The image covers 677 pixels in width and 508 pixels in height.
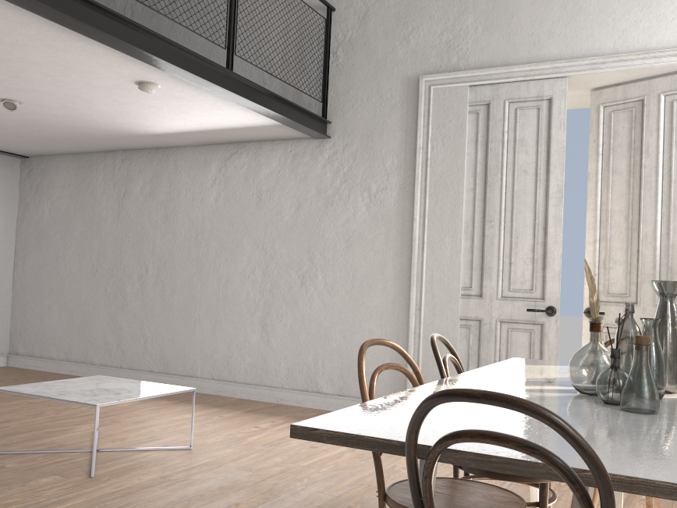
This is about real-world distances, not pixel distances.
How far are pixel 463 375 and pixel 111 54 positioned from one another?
9.93 feet

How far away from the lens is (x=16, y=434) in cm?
464

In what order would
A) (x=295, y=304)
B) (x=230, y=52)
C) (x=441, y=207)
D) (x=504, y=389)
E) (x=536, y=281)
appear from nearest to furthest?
(x=504, y=389) → (x=230, y=52) → (x=536, y=281) → (x=441, y=207) → (x=295, y=304)

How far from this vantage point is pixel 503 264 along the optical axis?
5.57 metres

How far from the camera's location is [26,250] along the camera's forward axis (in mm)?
8055

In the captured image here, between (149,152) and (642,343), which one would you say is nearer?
(642,343)

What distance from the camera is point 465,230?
5738mm

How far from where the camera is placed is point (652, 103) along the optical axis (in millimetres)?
5322

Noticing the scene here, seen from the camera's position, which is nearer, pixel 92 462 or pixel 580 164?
pixel 92 462

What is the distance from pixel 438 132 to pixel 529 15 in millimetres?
1154

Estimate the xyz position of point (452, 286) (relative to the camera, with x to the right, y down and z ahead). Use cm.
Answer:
(94, 27, 571)

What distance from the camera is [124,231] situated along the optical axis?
738 cm

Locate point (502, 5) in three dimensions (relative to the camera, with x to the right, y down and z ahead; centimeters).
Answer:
(134, -203, 568)

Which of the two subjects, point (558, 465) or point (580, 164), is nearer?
point (558, 465)

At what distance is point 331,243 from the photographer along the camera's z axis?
6245 mm

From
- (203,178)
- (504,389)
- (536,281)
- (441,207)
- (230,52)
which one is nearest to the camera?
(504,389)

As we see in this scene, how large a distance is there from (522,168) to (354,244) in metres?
1.58

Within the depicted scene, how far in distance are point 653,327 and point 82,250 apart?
666cm

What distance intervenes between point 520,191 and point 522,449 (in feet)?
15.0

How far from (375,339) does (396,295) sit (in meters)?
3.59

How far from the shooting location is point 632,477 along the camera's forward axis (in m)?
1.21

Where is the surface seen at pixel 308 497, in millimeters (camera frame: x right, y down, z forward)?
(-155, 1257, 3554)

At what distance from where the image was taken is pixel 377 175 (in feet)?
20.0
